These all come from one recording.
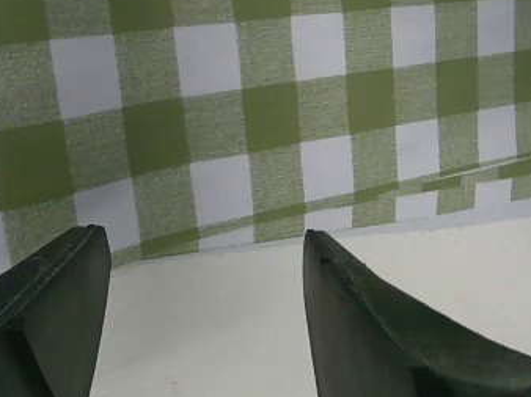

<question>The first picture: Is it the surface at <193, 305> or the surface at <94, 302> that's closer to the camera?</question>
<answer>The surface at <94, 302>.</answer>
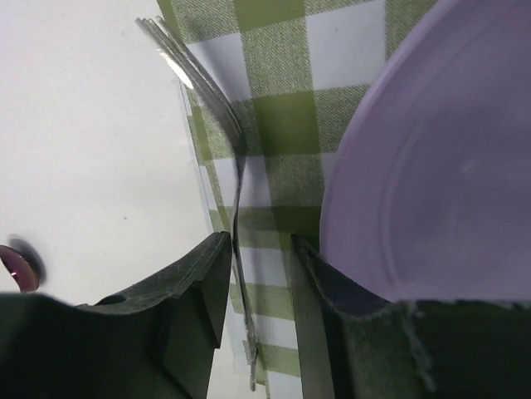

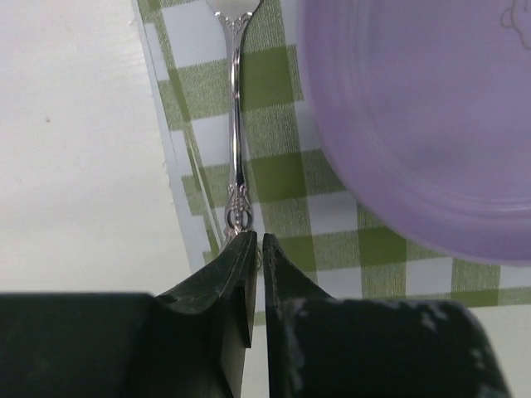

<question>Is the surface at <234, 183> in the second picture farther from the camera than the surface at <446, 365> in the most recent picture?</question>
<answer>Yes.</answer>
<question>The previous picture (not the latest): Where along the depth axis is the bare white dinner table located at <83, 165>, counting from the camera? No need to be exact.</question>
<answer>Around 19 centimeters.</answer>
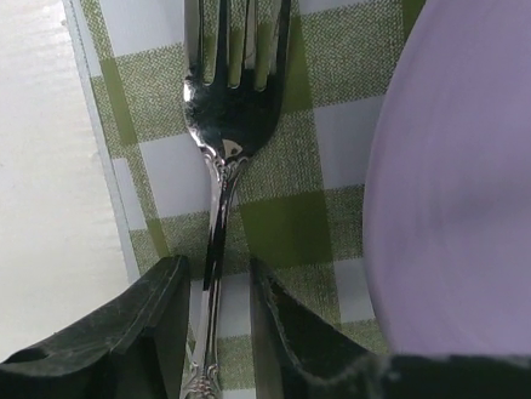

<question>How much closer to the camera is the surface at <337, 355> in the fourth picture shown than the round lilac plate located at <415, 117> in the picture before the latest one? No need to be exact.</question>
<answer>7 centimeters.</answer>
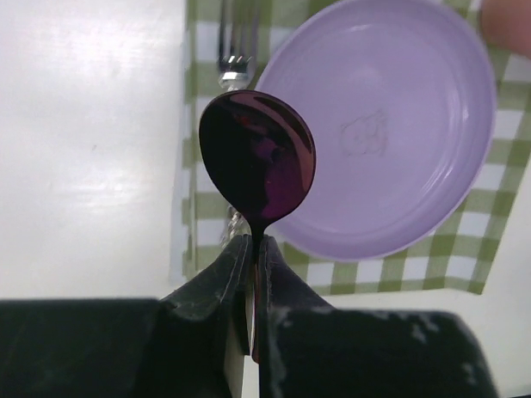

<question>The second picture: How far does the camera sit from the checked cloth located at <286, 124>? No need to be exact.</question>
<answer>Around 13 centimeters.</answer>
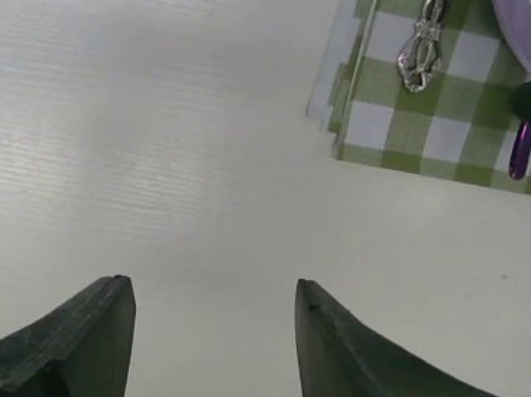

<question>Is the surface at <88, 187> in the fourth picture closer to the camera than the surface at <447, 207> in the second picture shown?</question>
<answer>No.</answer>
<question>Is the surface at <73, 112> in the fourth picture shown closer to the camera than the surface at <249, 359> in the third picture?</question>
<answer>Yes.</answer>
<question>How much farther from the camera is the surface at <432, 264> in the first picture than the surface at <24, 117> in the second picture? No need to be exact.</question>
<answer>11 centimeters.</answer>
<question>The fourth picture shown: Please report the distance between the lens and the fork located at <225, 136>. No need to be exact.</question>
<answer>Around 13 centimeters.</answer>
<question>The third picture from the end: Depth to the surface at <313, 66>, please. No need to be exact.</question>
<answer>Around 13 centimeters.</answer>
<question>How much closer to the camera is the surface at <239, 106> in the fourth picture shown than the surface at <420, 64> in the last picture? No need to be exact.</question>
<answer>19 centimeters.</answer>
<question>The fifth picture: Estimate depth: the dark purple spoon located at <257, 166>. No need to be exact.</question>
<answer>Around 13 centimeters.</answer>
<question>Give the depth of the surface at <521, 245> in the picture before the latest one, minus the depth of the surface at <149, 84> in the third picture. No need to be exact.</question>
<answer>20 centimeters.</answer>
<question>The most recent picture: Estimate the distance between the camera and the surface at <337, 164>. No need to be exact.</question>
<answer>Around 33 centimeters.</answer>
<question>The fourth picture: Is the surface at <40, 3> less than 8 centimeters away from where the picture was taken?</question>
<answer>No.</answer>
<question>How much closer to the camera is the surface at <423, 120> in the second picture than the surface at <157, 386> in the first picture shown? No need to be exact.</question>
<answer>14 centimeters.</answer>
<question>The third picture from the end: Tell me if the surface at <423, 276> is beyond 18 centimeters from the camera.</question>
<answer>No.</answer>
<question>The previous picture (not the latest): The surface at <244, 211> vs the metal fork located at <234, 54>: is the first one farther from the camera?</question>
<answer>No.</answer>
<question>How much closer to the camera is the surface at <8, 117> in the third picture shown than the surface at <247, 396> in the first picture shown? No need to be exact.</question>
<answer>10 centimeters.</answer>
